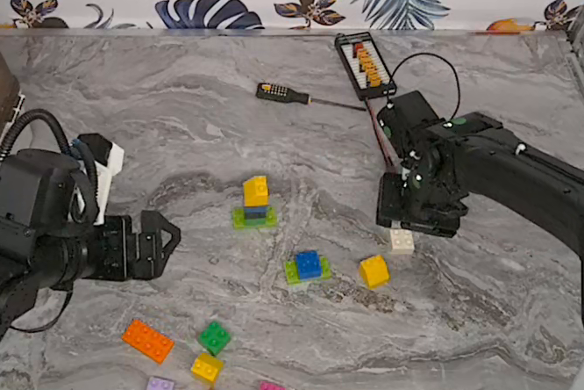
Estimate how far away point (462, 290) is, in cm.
92.1
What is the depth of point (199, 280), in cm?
93.1
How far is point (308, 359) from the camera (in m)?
0.860
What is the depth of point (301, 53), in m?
1.208
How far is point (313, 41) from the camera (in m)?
1.230
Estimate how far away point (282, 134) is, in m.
1.089
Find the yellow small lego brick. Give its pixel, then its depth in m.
(257, 192), 0.917 m
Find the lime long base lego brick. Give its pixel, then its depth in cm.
(252, 216), 98.4 cm
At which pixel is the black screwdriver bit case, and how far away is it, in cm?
(363, 61), 116.8 cm
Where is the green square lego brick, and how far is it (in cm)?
(215, 337), 86.2 cm
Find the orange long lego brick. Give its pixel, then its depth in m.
(157, 347), 0.862 m
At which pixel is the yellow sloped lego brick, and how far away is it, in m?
(208, 368), 0.826 m
